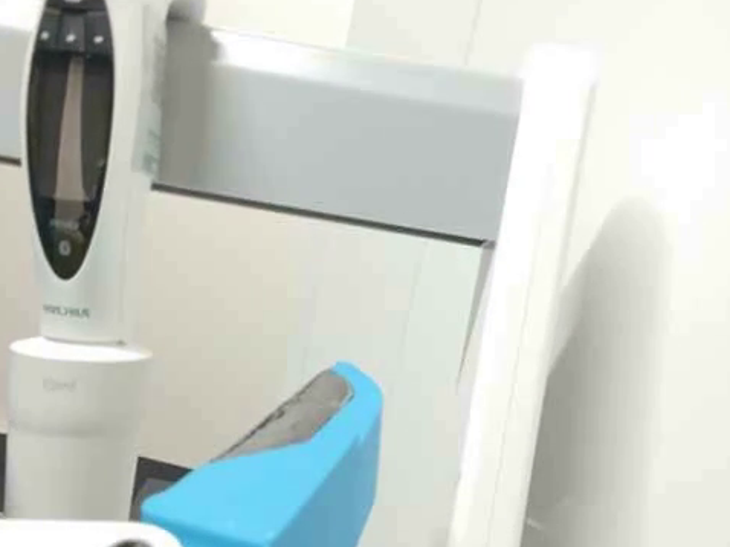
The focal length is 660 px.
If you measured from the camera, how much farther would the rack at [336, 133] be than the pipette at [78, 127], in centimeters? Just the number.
2.9
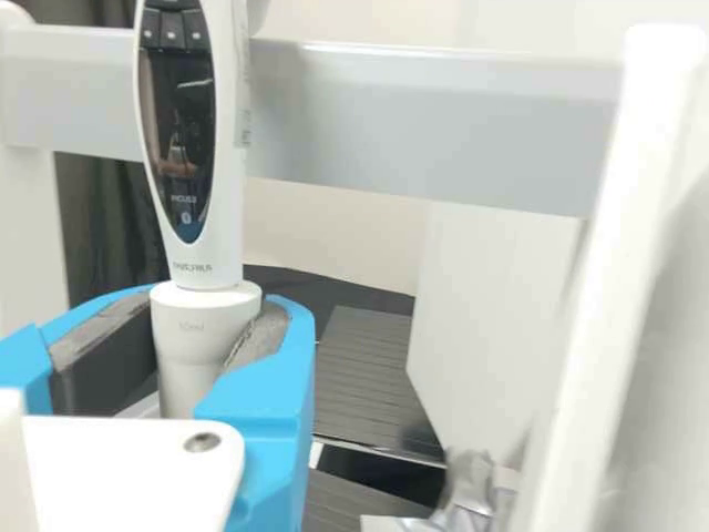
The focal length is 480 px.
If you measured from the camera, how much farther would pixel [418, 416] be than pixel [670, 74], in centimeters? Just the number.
39.3
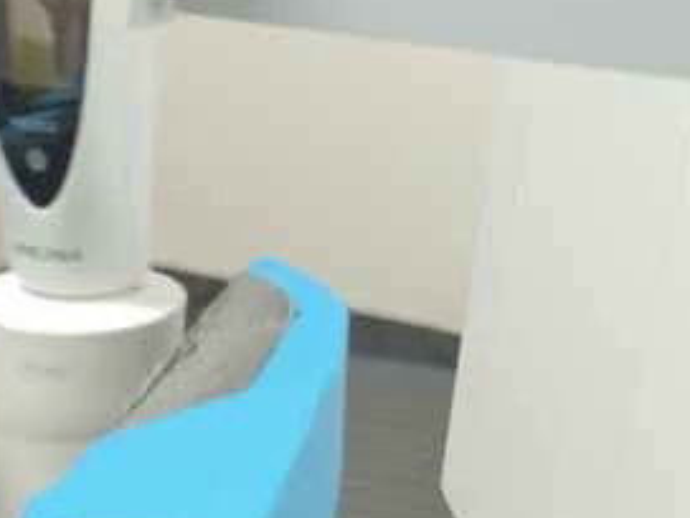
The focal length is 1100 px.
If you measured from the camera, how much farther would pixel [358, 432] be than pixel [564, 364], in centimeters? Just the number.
24.9
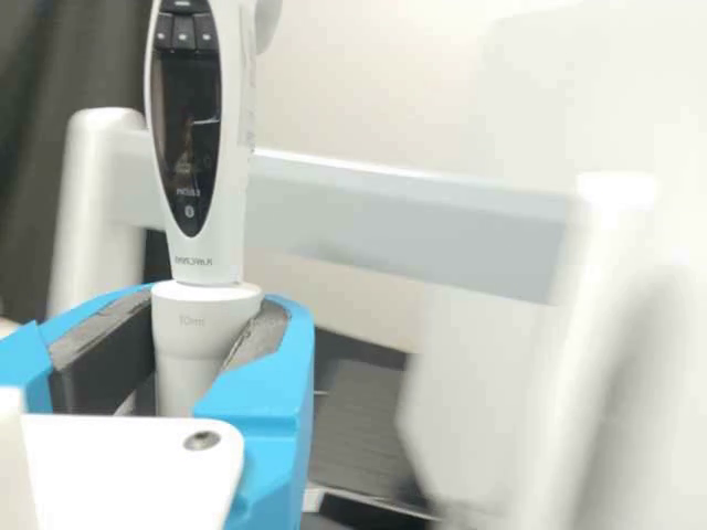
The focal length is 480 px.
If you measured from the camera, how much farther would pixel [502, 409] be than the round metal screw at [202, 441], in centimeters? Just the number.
29.0
